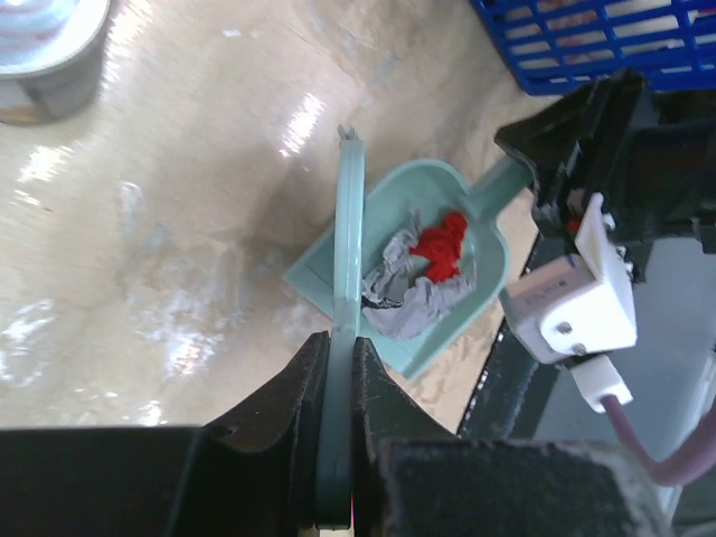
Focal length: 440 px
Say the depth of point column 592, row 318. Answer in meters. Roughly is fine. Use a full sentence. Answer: The range from the camera to point column 592, row 318 is 0.19 meters.
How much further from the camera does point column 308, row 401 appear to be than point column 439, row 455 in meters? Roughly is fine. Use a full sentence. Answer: The depth of point column 308, row 401 exceeds that of point column 439, row 455 by 0.05 meters.
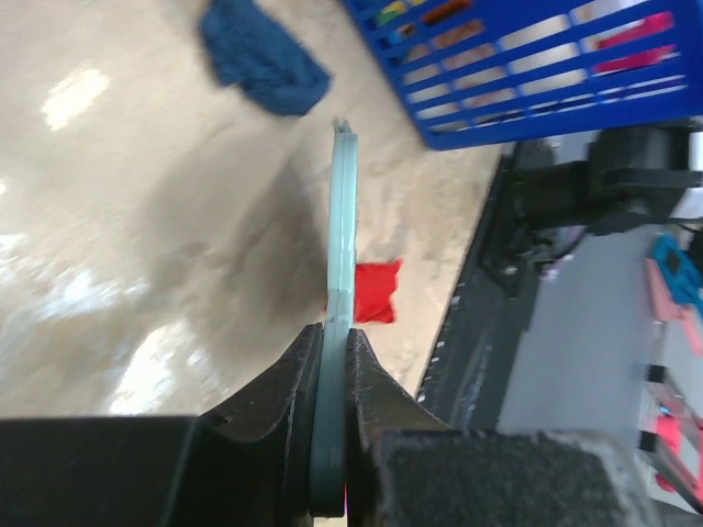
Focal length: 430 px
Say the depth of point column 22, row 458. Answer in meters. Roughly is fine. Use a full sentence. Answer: The range from the camera to point column 22, row 458 is 0.03 meters.
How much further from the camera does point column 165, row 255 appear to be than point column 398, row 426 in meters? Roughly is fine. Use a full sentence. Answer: The depth of point column 165, row 255 exceeds that of point column 398, row 426 by 0.15 meters.
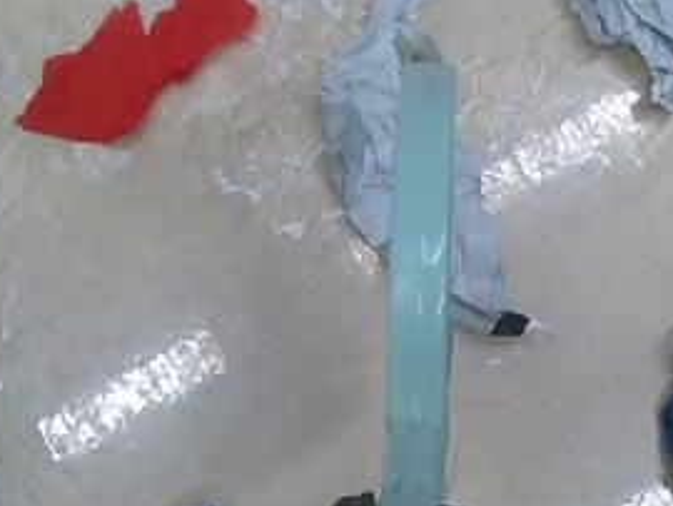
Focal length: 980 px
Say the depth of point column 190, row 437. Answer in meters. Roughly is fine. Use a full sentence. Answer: The range from the camera to point column 190, row 437 is 0.34 meters.
